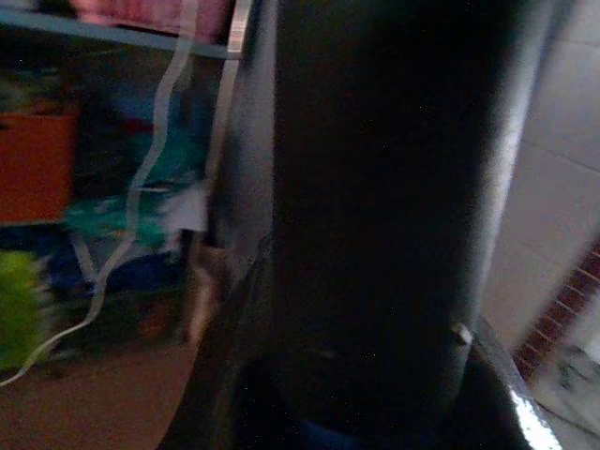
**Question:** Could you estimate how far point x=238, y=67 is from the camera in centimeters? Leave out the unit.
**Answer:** 79.4

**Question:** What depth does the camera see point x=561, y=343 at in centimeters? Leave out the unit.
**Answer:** 94.0

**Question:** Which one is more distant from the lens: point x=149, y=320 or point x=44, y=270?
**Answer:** point x=149, y=320

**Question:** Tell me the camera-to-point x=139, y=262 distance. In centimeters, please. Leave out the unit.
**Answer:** 91.5

